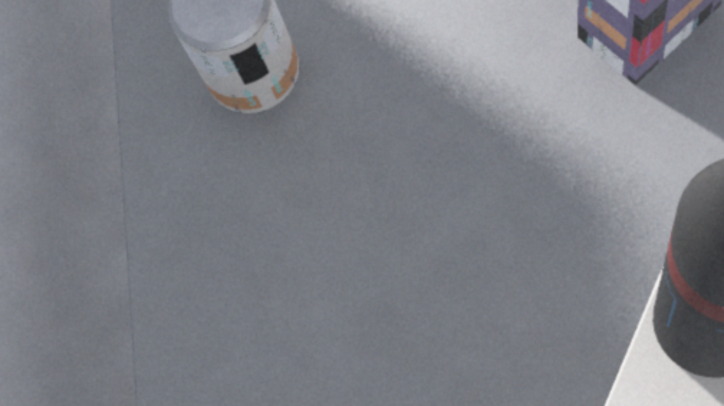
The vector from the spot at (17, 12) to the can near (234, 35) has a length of 32 cm.
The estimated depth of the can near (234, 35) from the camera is 87 cm.
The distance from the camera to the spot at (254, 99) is 95 cm.
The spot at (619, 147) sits 92 cm from the camera.
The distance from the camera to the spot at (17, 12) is 111 cm.
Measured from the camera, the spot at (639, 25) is 85 cm away.
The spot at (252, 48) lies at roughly 89 cm from the camera.
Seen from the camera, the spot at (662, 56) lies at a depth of 93 cm.
